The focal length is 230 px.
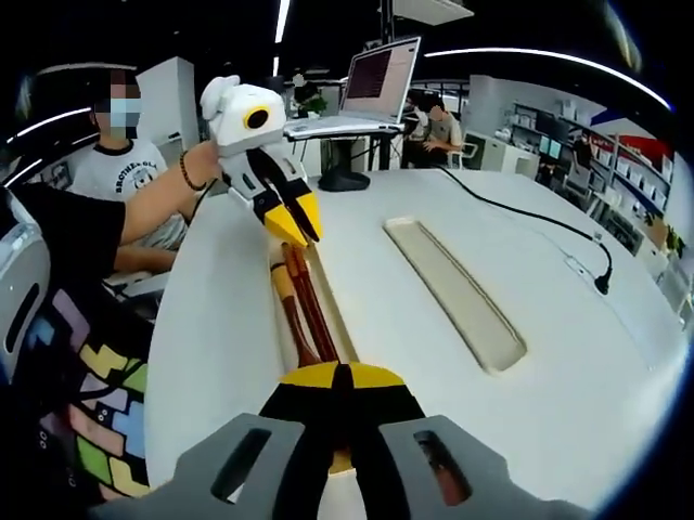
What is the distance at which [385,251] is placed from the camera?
0.881 feet

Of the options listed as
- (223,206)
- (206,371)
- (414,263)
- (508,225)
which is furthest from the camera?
(223,206)

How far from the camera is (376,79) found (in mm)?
472

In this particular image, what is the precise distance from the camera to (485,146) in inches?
97.58

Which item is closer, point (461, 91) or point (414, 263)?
point (414, 263)

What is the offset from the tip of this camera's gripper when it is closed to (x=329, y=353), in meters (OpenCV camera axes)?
(-0.023, 0.015, 0.032)

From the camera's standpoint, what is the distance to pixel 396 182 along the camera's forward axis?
1.546ft

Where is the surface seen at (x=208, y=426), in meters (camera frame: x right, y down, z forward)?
(-0.095, 0.117, 0.107)

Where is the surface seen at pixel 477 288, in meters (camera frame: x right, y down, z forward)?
(0.142, 0.032, 0.214)

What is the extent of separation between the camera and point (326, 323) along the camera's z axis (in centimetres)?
18.7

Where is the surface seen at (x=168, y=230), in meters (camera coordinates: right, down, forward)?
(-0.510, -0.084, 0.517)

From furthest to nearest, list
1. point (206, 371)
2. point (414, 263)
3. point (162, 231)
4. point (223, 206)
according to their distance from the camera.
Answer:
1. point (162, 231)
2. point (223, 206)
3. point (414, 263)
4. point (206, 371)

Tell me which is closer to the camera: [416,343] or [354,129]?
[416,343]

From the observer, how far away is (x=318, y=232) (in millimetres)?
218

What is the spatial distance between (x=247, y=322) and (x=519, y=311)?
0.272 metres

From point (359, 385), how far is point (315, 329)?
3.90 inches

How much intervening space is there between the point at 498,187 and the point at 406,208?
1.251 feet

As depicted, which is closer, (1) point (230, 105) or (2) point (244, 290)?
(1) point (230, 105)

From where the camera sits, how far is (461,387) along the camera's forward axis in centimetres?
13.5

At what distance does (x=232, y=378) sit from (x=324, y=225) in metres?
0.230

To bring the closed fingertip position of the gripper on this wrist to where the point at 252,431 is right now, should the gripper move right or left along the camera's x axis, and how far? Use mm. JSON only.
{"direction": "left", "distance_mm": 38}

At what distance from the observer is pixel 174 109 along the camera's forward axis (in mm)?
2414

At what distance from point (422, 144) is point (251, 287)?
7.090 ft

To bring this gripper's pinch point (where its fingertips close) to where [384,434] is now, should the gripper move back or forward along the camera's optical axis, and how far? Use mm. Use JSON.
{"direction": "back", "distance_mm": 78}

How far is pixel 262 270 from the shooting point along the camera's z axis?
242 millimetres

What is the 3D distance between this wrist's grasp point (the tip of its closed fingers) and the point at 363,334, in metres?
0.052

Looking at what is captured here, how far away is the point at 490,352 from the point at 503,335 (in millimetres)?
28
